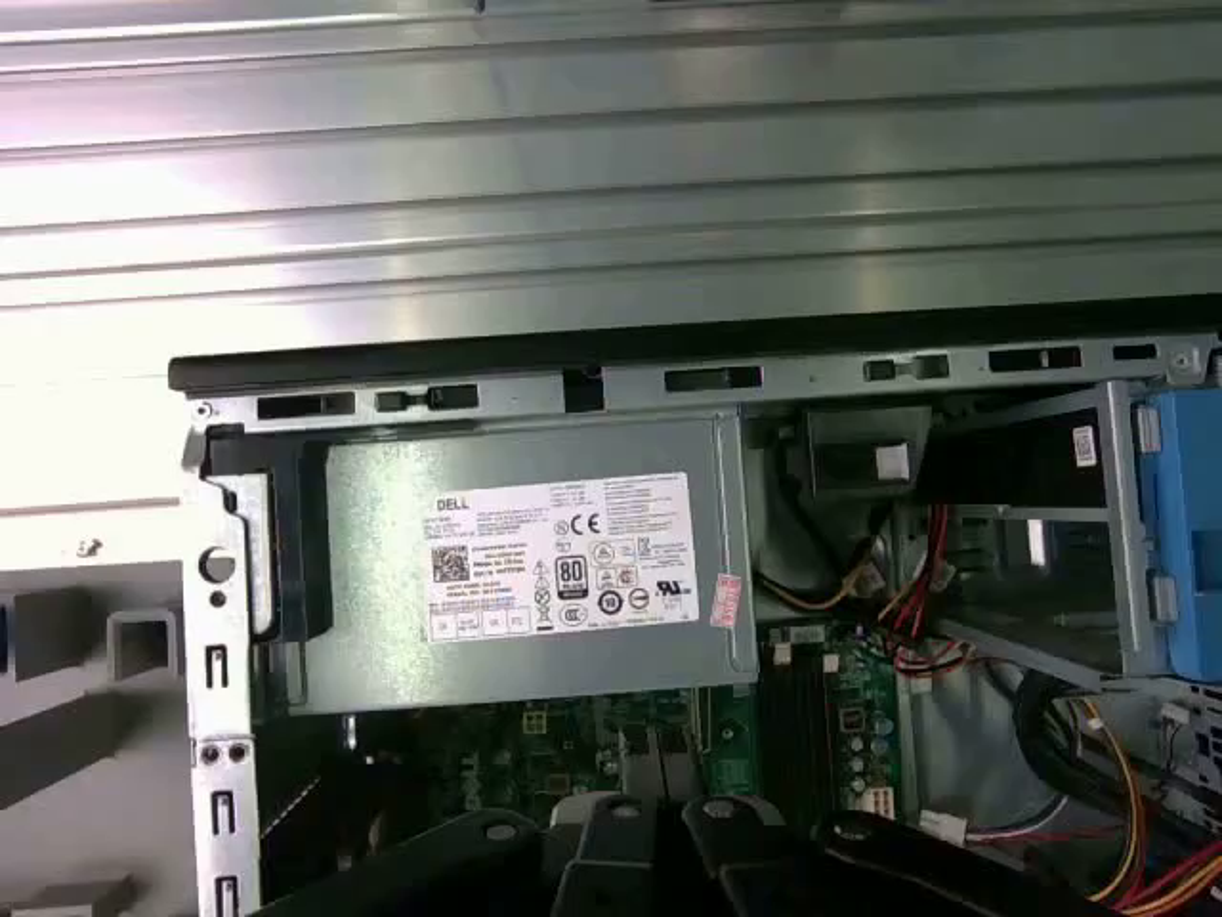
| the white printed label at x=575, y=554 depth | 21.5 centimetres |
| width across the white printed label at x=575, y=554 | 4.2 centimetres |
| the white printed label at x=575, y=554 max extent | 7.5 centimetres |
